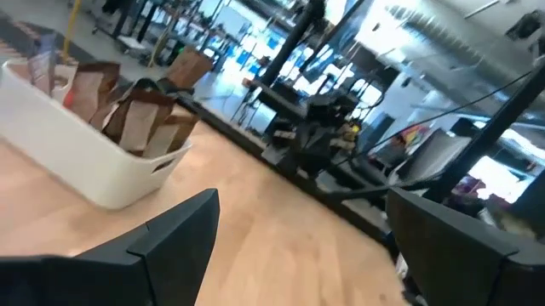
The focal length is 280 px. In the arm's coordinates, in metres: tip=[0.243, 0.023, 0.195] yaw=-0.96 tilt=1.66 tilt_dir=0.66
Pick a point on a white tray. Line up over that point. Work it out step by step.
White tray: pixel (114, 177)
Spot straight below the gripper: below the image
Error right in the image: about -0.125 m
Error up in the image: about 0.178 m
Image right, in the arm's axes = (cos(yaw), sin(yaw)) = (cos(-0.96), sin(-0.96)) = (0.574, -0.819)
Image up, in the arm's axes = (-sin(yaw), cos(yaw)) = (0.819, 0.574)
Move = error right * image right + error up * image up = -0.125 * (0.574, -0.819) + 0.178 * (0.819, 0.574) = (0.074, 0.205) m
Goal = tip + move = (0.243, 0.023) + (0.074, 0.205) = (0.317, 0.228) m
Distance to move = sqrt(0.074^2 + 0.205^2) = 0.218 m
Already lined up (within 0.02 m)? 0.218 >= 0.02, so no
